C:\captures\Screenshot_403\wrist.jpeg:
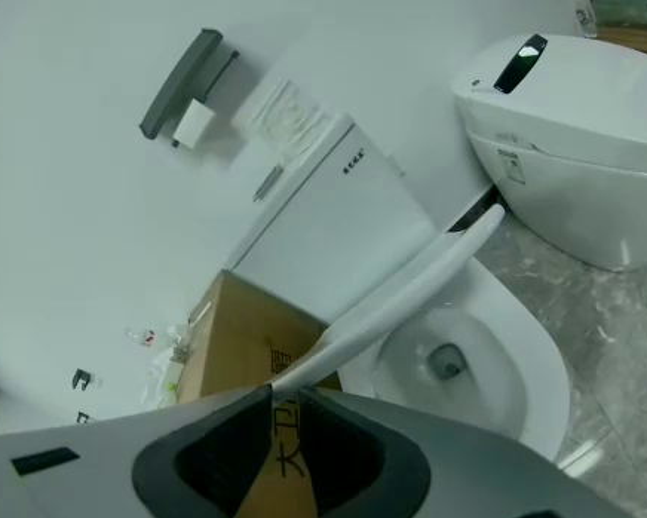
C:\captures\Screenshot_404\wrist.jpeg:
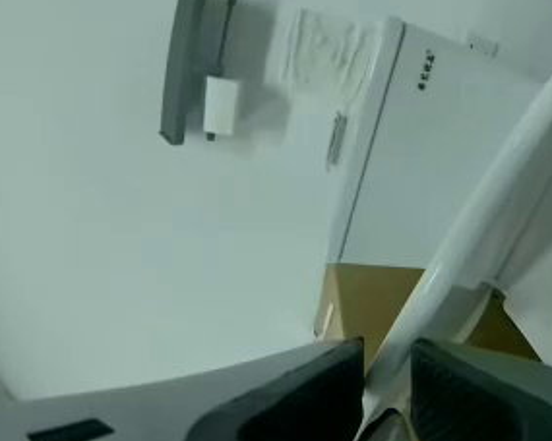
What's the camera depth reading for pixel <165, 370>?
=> 111.5 cm
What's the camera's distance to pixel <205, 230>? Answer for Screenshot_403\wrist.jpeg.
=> 63.9 cm
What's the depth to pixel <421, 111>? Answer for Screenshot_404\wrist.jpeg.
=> 31.3 cm
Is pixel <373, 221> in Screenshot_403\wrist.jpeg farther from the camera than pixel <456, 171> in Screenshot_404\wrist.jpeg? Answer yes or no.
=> yes
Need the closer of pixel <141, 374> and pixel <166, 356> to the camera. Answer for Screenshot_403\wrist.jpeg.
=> pixel <166, 356>
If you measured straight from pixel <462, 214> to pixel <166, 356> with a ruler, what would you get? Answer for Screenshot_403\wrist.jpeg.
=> 116.8 cm
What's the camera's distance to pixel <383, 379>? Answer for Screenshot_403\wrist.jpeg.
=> 37.3 cm
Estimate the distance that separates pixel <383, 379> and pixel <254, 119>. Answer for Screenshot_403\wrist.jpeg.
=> 49.4 cm
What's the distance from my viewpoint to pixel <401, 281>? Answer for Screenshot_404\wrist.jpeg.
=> 69.8 cm
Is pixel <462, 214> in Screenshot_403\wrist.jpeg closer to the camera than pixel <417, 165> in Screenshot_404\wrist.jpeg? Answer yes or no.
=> no
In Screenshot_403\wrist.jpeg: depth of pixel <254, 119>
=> 32.0 cm
